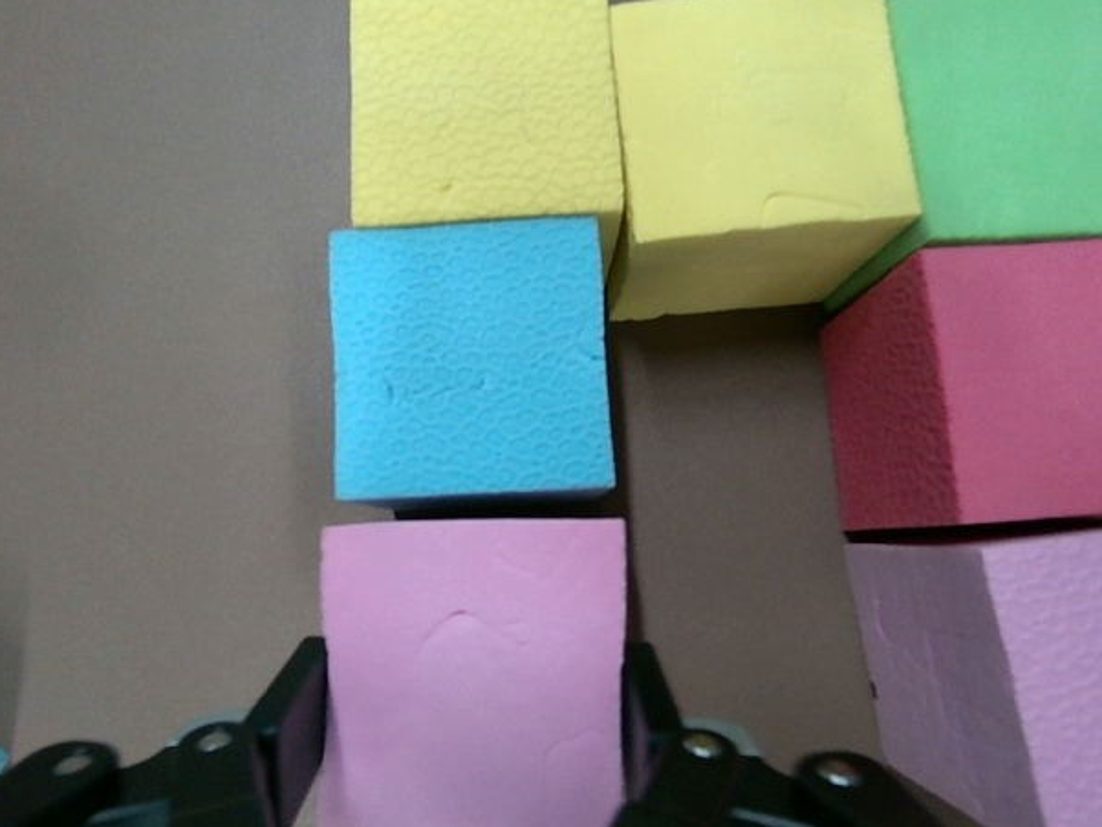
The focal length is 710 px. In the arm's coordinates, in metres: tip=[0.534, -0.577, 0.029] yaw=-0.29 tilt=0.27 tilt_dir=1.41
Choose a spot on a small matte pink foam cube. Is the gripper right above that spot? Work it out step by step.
Small matte pink foam cube: at (982, 630)
Where the gripper would land: (477, 695)
Offset right in the picture: about 0.106 m
Offset up in the picture: about 0.015 m
Picture right, in the arm's axes = (cos(yaw), sin(yaw)) = (cos(-0.29), sin(-0.29)) = (0.958, -0.286)
Picture up, in the arm's axes = (-sin(yaw), cos(yaw)) = (0.286, 0.958)
Move = offset right * picture right + offset up * picture up = 0.106 * (0.958, -0.286) + 0.015 * (0.286, 0.958) = (0.106, -0.016) m
New position = tip + move = (0.534, -0.577) + (0.106, -0.016) = (0.640, -0.593) m
Length of the move = sqrt(0.106^2 + (-0.016)^2) = 0.107 m
Lined up (within 0.02 m)? 0.107 >= 0.02, so no
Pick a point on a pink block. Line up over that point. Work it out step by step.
Pink block: at (476, 630)
Where the gripper would land: (477, 695)
Offset right in the picture: about 0.003 m
Offset up in the picture: about 0.017 m
Picture right, in the arm's axes = (cos(yaw), sin(yaw)) = (cos(-0.29), sin(-0.29)) = (0.958, -0.286)
Picture up, in the arm's axes = (-sin(yaw), cos(yaw)) = (0.286, 0.958)
Move = offset right * picture right + offset up * picture up = 0.003 * (0.958, -0.286) + 0.017 * (0.286, 0.958) = (0.008, 0.015) m
New position = tip + move = (0.534, -0.577) + (0.008, 0.015) = (0.542, -0.562) m
Length of the move = sqrt(0.008^2 + 0.015^2) = 0.017 m
Already lined up (within 0.02 m)? 0.017 < 0.02, so yes
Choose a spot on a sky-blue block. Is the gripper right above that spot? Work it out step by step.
Sky-blue block: at (469, 326)
Where the gripper would land: (477, 695)
Offset right in the picture: about 0.003 m
Offset up in the picture: about 0.079 m
Picture right, in the arm's axes = (cos(yaw), sin(yaw)) = (cos(-0.29), sin(-0.29)) = (0.958, -0.286)
Picture up, in the arm's axes = (-sin(yaw), cos(yaw)) = (0.286, 0.958)
Move = offset right * picture right + offset up * picture up = 0.003 * (0.958, -0.286) + 0.079 * (0.286, 0.958) = (0.025, 0.075) m
New position = tip + move = (0.534, -0.577) + (0.025, 0.075) = (0.559, -0.502) m
Length of the move = sqrt(0.025^2 + 0.075^2) = 0.079 m
Lined up (within 0.02 m)? 0.079 >= 0.02, so no
